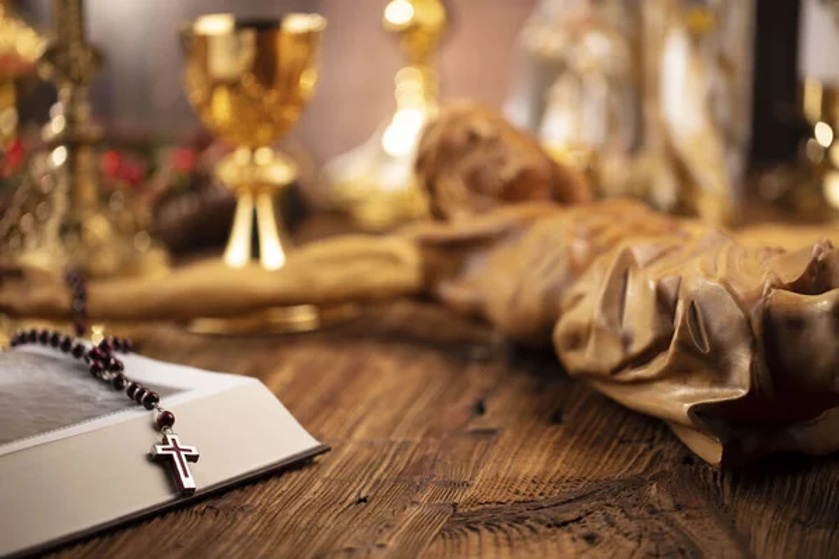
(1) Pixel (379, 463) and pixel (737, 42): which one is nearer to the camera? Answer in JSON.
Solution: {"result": "pixel (379, 463)"}
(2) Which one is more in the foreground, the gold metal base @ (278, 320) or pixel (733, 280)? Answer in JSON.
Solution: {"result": "pixel (733, 280)"}
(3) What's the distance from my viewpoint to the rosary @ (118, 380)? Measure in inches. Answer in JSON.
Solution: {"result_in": 35.7}
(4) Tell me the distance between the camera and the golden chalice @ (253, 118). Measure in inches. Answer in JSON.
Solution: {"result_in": 46.6}
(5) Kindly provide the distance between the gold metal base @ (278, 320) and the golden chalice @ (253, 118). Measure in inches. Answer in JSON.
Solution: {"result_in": 5.4}
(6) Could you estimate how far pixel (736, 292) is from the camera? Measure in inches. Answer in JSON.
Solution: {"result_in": 34.8}
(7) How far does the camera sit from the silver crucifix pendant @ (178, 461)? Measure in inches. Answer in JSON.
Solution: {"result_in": 34.0}
